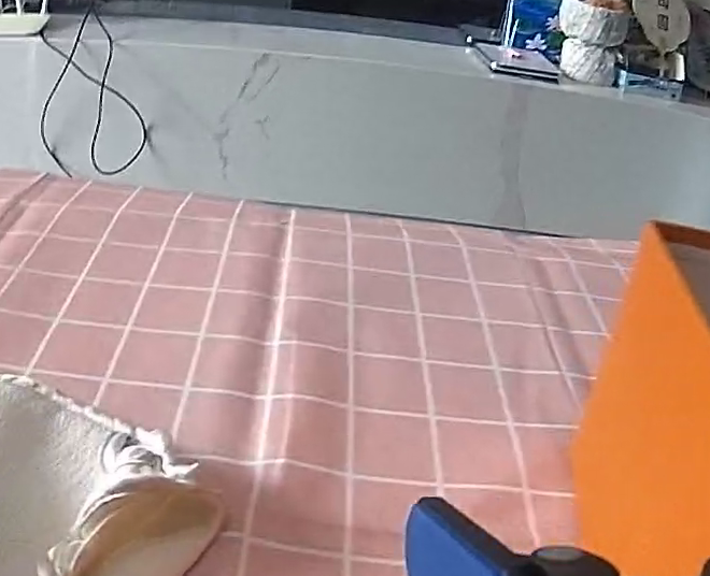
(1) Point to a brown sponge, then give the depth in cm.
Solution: Not visible.
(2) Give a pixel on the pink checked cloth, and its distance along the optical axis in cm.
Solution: (x=104, y=301), 42 centimetres
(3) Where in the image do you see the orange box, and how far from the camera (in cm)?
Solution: (x=687, y=452), 23 centimetres
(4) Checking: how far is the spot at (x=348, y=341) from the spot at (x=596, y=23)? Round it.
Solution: 131 centimetres.
